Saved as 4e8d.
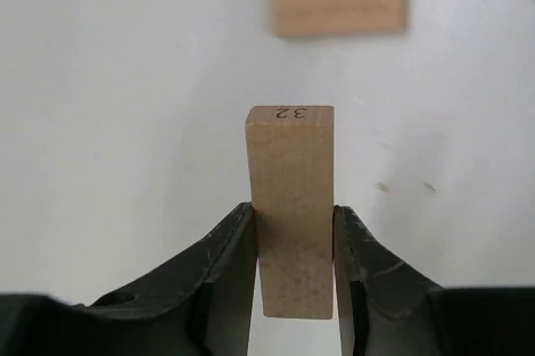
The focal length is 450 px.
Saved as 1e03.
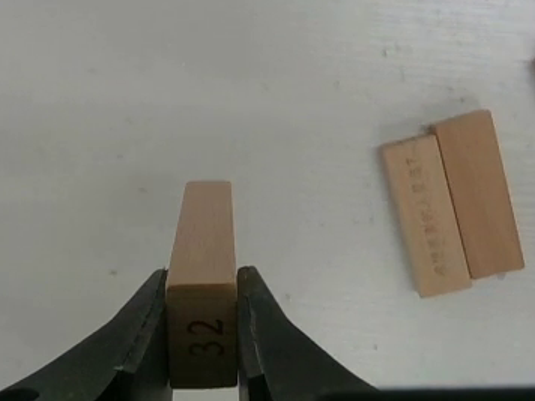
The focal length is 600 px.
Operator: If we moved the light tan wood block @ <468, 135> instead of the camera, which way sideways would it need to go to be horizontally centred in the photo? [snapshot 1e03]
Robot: left
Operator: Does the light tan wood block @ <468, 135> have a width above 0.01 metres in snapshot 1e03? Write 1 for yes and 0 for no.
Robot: 1
